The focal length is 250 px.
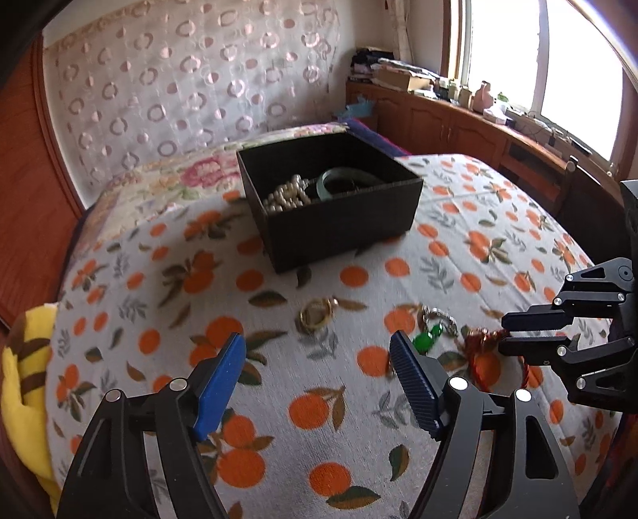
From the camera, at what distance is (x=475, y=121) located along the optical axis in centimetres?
94.8

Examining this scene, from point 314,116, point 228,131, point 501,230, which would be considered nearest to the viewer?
point 501,230

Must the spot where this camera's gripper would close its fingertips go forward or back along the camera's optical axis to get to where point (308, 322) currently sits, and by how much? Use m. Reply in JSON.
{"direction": "forward", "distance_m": 0.028}

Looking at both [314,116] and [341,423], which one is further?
[314,116]

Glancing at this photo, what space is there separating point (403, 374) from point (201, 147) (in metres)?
2.097

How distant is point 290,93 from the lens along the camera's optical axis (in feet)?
5.265

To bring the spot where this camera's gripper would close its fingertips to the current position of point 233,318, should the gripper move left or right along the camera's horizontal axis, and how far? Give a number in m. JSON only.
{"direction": "left", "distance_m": 0.059}

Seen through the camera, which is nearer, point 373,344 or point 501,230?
point 373,344

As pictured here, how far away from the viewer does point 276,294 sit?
0.173 metres

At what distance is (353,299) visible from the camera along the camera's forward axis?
0.170 meters

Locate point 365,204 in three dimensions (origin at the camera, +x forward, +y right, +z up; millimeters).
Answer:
(166, 33, 47)

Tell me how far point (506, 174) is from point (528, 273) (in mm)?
1273

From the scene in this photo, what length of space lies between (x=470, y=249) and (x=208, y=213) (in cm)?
27.0

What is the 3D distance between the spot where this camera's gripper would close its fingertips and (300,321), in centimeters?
3.1

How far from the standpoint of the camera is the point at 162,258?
19.9 cm

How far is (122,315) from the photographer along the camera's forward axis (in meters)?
0.157

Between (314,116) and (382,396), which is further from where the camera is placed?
(314,116)

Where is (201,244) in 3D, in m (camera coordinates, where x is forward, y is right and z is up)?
(0.209, -0.109, 0.026)

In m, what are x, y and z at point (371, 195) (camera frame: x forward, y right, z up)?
(0.162, 0.037, 0.053)

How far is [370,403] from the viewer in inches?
4.84

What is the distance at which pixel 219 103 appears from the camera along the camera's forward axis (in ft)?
4.739

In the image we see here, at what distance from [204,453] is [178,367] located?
6.0cm

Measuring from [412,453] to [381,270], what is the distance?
0.133 meters

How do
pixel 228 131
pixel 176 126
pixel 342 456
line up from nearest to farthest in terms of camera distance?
pixel 342 456 < pixel 176 126 < pixel 228 131

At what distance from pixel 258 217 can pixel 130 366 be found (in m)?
0.152

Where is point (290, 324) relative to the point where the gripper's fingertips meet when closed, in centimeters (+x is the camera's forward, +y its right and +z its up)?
(2.7, -1.8, 0.0)

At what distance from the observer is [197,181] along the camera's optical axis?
0.854 metres
